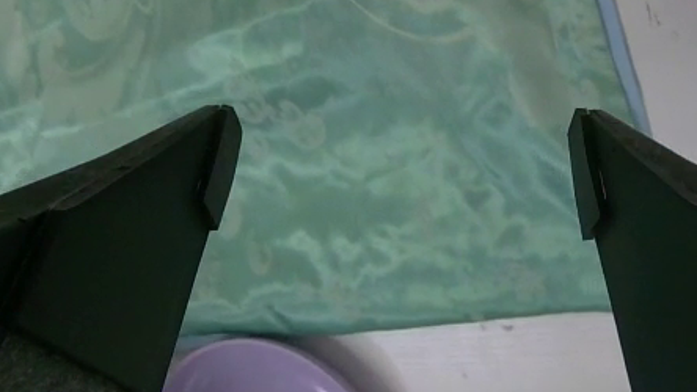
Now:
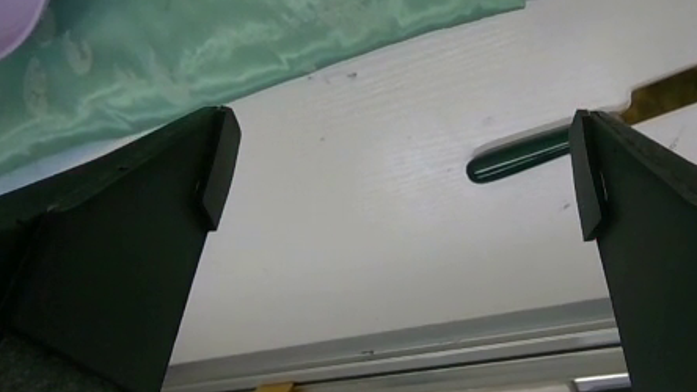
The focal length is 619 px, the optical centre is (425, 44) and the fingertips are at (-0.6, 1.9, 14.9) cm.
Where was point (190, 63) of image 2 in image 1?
[364, 285]
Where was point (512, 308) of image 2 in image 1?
out of view
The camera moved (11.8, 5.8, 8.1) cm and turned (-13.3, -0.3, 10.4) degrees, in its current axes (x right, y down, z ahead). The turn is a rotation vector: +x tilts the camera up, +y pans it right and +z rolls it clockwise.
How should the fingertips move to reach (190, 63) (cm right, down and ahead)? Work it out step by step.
Match in image 1: (364, 285)
Lens distortion: small
With the camera's turn undone = (364, 285) rotated by (13.3, 0.3, -10.4) degrees = (400, 138)
Shift in x = 400 - 190 = 210 px
Pixels from centre = 400 - 425 = -25 px
Depth = (focal length * move right - pixels from centre * move ahead) / shift = (619 * 11.8 - (-25) * 8.1) / 210 = (7304.2 - (-202.5)) / 210 = 7506.7 / 210 = 35.7 cm
Right of the camera = (x - centre x) * depth / focal length = (190 - 425) * 35.7 / 619 = -13.6 cm
Down from the camera = (y - centre y) * depth / focal length = (63 - 44) * 35.7 / 619 = 1.1 cm
Offset = (right, down, depth) - fingertips = (-13.6, 1.1, 35.7) - (-0.6, 1.9, 14.9) = (-13.0, -0.8, 20.8) cm
Between the fingers? no
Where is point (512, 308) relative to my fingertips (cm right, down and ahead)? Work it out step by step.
Match in image 1: out of view, so can't triangulate
Depth by eye ≈ 35.8 cm
Right of the camera = (x - centre x) * depth / focal length = (512 - 425) * 35.8 / 619 = 5.0 cm
Down from the camera = (y - centre y) * depth / focal length = (308 - 44) * 35.8 / 619 = 15.3 cm
Offset = (right, down, depth) - fingertips = (5.0, 15.3, 35.8) - (-0.6, 1.9, 14.9) = (5.6, 13.4, 20.9) cm
Between the fingers? no
